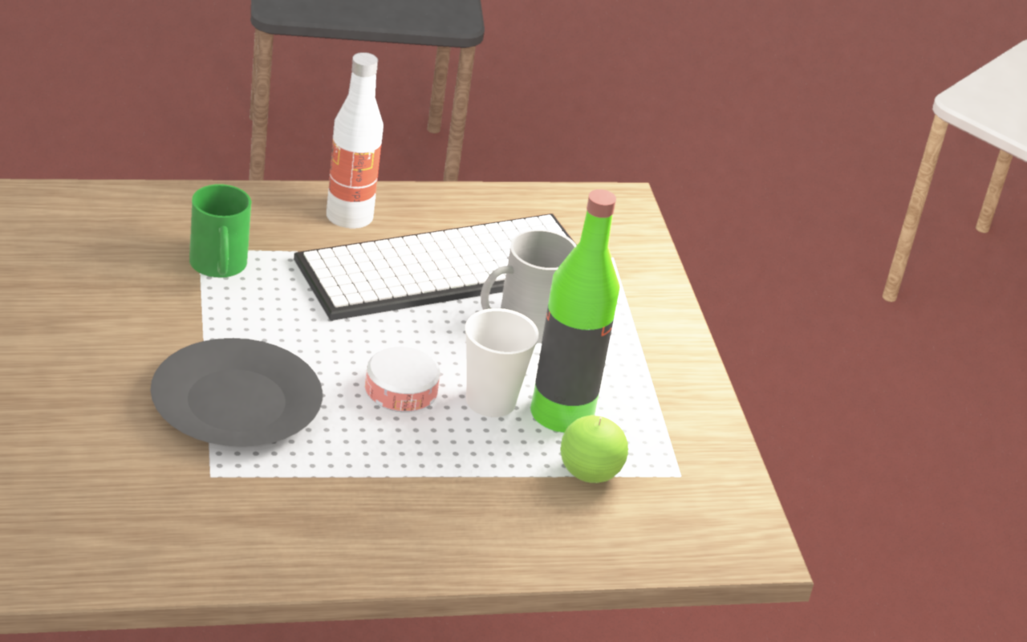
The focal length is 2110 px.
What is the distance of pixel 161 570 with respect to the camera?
2160 mm

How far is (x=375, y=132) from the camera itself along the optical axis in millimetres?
2614

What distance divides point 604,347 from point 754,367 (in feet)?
5.540

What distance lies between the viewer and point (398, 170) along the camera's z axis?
4397mm

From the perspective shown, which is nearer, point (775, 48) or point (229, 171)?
point (229, 171)

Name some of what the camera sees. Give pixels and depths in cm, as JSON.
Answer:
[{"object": "cup", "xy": [497, 359], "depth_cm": 235.9}, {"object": "can", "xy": [402, 379], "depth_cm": 240.2}]

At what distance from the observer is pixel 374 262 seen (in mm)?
2607

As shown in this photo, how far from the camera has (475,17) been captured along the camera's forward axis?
4.013 m

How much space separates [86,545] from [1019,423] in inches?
89.89

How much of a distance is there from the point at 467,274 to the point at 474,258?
3.6cm

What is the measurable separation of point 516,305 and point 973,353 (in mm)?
1855

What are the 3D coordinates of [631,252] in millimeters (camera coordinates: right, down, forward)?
(153, -89, 2727)

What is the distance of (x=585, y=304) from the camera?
230.8cm

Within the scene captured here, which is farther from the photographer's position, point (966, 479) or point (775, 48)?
point (775, 48)

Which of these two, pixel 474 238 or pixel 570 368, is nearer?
pixel 570 368

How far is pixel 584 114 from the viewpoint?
184.03 inches

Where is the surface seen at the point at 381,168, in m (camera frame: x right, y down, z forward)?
(-0.275, -0.317, 4.394)

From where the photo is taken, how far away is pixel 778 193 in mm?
4516
